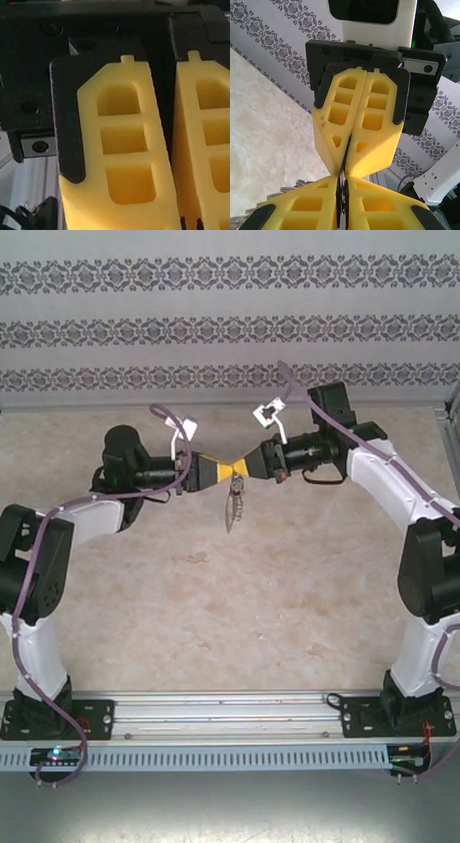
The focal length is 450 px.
Guess how far the point at (99, 112) is from the lens. (in millimetres) Answer in a sentence.

I'd say 116 mm.

Report the point-to-point distance between the point at (220, 27) and the point at (105, 119). (in millimetres) Tell me briefly.

Just about 46 mm.

Looking at this photo, is the point at (120, 218) farther from the camera than the point at (198, 77)?

No

What's the camera depth reading for the point at (105, 119)? (in millimetres) Answer in a sentence.

Its depth is about 111 mm.

Is distance camera to the point at (220, 27) smaller than 170 mm?

Yes

